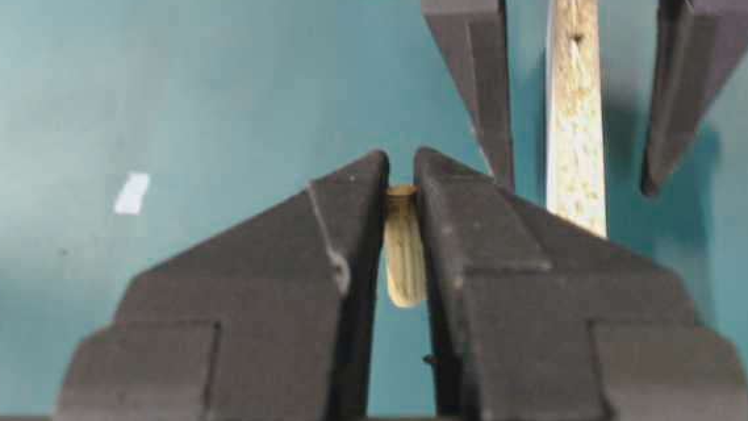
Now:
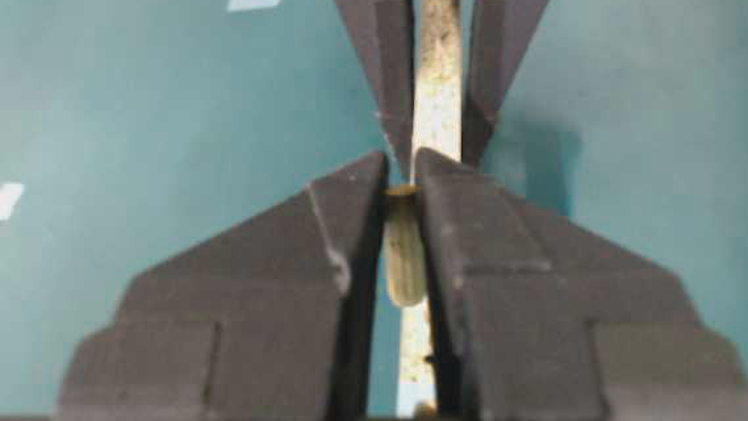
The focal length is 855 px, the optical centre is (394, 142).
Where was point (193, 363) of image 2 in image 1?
on the gripper
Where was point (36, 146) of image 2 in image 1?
[157, 131]
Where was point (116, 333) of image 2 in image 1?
on the gripper
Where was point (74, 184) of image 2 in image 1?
[199, 177]
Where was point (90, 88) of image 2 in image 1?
[206, 65]
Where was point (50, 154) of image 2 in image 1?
[172, 141]
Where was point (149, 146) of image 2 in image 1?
[270, 137]
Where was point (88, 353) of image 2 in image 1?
on the gripper
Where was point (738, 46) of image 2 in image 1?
out of view
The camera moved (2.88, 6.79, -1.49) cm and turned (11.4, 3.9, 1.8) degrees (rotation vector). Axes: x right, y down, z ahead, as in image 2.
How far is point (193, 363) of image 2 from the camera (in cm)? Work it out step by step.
Same point in image 1: it moves with the camera, so can't triangulate
Depth by eye ≈ 7.9 cm
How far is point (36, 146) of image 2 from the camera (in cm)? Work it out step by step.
Same point in image 1: (157, 131)
Lens distortion: small
Without the rotation = (157, 131) rotated by (-11.4, -3.9, -1.8) degrees = (90, 313)
Parallax in y = 313 − 146 = 167 px
Pixels from centre = 313 − 142 = 171 px
Depth = (focal length × move down − pixels from centre × move ahead) / parallax = (855 × 6.79 − 171 × (-1.49)) / 167 = (5805.45 − (-254.79)) / 167 = 6060.24 / 167 = 36.3 cm
